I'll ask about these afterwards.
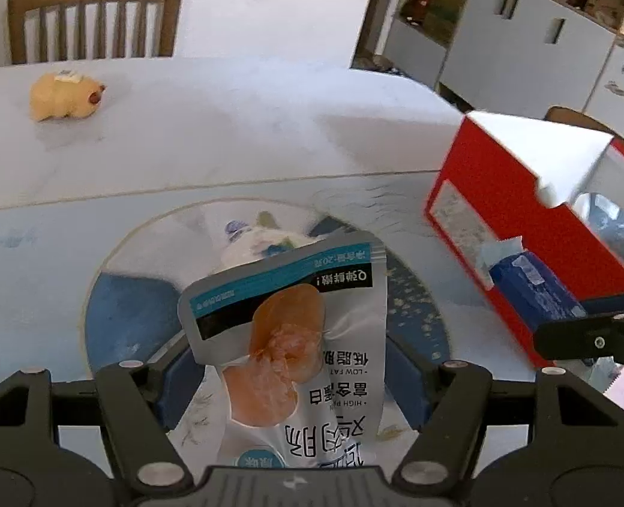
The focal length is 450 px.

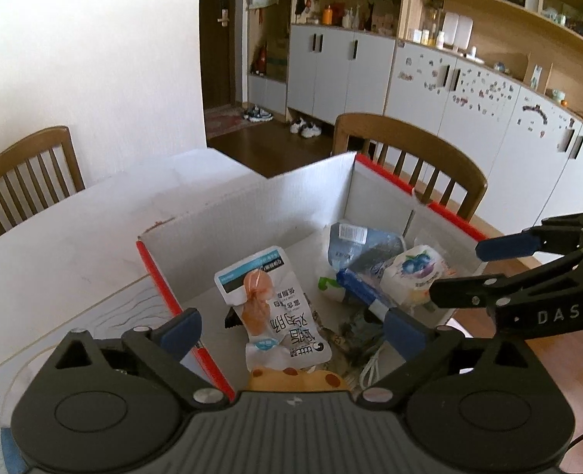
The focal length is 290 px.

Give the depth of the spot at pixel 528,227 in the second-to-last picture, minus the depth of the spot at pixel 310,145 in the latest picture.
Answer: -2.016 m
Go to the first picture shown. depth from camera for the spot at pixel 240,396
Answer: about 0.143 m
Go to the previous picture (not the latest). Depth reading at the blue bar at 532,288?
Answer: about 0.205 m
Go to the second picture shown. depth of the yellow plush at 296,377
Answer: about 0.184 m
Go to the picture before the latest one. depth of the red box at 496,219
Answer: about 0.338 m
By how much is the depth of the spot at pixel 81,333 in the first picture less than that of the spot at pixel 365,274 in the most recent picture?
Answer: 0.057 m
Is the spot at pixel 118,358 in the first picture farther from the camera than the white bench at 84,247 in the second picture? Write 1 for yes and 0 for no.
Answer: 0
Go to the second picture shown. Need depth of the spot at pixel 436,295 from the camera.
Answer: about 0.162 m
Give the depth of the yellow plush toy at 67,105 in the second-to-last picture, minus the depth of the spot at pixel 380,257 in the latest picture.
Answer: 0.074 m
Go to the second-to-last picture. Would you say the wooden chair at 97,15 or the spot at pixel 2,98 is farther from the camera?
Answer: the wooden chair at 97,15
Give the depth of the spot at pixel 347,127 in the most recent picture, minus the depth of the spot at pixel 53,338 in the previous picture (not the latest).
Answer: 0.523 m
